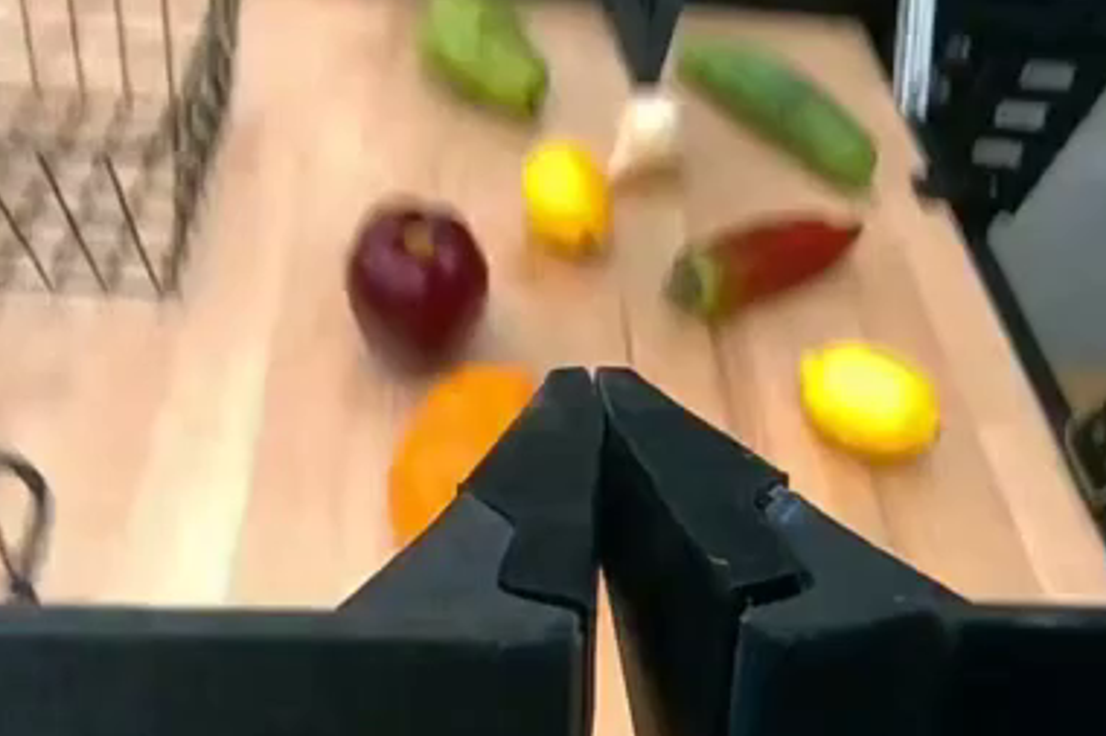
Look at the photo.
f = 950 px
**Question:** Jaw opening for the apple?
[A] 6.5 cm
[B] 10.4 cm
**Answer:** [A]

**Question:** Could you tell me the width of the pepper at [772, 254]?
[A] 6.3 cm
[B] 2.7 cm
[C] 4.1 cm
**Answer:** [C]

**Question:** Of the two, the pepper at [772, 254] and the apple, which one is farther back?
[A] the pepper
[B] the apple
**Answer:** [A]

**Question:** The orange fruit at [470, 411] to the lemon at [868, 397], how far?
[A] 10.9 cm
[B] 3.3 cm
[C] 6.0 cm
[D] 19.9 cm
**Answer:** [D]

